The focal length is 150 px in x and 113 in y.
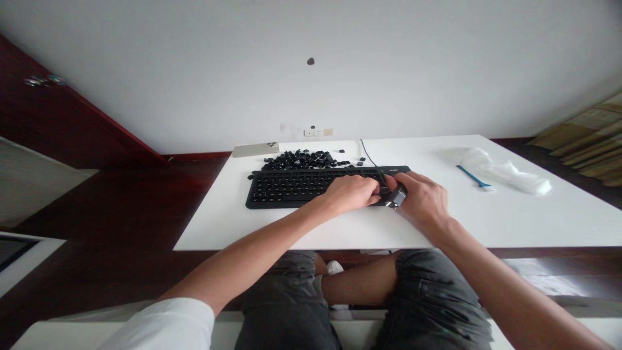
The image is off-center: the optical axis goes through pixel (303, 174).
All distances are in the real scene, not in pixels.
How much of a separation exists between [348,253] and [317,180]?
0.83m

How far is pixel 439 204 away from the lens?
0.27 m

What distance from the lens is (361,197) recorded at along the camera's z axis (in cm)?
26.7

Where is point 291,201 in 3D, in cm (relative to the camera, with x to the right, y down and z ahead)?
(-2.8, 8.5, 35.5)

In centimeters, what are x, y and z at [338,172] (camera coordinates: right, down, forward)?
(9.7, -0.6, 41.3)

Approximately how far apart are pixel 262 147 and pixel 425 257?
0.65m

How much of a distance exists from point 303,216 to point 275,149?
367mm

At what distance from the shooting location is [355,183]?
282mm

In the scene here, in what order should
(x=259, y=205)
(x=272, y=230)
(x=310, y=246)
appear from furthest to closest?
(x=259, y=205), (x=310, y=246), (x=272, y=230)

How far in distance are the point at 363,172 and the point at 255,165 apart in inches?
12.71

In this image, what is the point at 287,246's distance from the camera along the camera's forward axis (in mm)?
250

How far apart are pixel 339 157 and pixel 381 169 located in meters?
0.13

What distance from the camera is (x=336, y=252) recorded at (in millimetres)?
973

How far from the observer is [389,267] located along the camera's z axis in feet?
1.43

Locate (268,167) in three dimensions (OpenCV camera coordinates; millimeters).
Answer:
(-105, -28, 463)

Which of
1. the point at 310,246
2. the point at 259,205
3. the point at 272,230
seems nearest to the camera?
the point at 272,230

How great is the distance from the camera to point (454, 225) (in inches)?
10.15

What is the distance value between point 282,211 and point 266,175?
148 millimetres

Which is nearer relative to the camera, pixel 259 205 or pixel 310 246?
pixel 310 246

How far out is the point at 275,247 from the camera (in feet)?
0.78

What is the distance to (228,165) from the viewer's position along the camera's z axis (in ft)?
1.60
